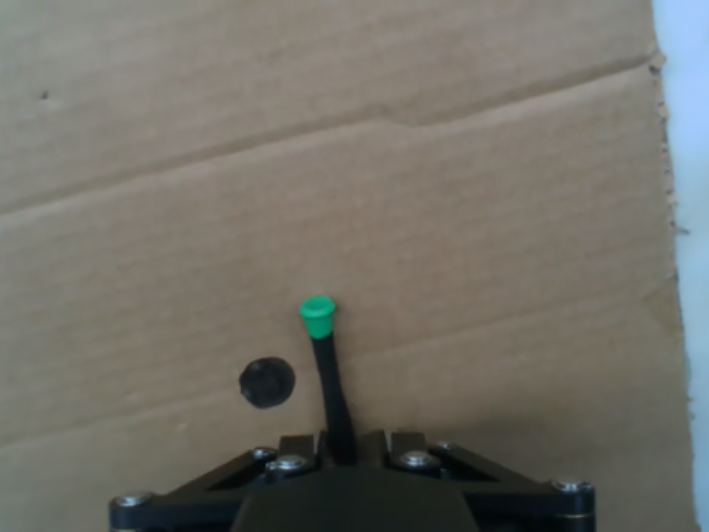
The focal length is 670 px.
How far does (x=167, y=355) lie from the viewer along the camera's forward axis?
24.8 cm

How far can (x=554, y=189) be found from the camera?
22.6 centimetres

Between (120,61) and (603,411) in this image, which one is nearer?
(120,61)

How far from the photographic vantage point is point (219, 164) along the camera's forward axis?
21.8 centimetres

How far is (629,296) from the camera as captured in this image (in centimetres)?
24.5

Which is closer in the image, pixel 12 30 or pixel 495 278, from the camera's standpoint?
pixel 12 30

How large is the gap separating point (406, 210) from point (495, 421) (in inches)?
3.84

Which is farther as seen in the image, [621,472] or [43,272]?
[621,472]

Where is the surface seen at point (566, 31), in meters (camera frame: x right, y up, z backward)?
(0.065, 0.072, -0.205)

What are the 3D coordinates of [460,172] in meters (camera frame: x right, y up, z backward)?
(0.035, 0.031, -0.222)

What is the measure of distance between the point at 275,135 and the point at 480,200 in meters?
0.072

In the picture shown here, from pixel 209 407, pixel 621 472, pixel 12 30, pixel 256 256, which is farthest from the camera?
pixel 621 472

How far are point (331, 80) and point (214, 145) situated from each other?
4.3 centimetres

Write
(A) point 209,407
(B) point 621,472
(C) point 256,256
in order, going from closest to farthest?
(C) point 256,256 → (A) point 209,407 → (B) point 621,472

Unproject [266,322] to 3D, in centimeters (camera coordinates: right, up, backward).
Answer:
(-3.2, -2.1, -24.3)

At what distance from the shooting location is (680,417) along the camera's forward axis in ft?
0.886

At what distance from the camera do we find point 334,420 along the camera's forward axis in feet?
0.845

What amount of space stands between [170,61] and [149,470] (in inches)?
6.32

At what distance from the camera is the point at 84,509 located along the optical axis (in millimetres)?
278

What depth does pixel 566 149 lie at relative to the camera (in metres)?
0.221

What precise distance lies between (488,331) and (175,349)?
116 millimetres

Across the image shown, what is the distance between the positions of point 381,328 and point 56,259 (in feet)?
0.379

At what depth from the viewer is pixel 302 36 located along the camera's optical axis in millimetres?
202
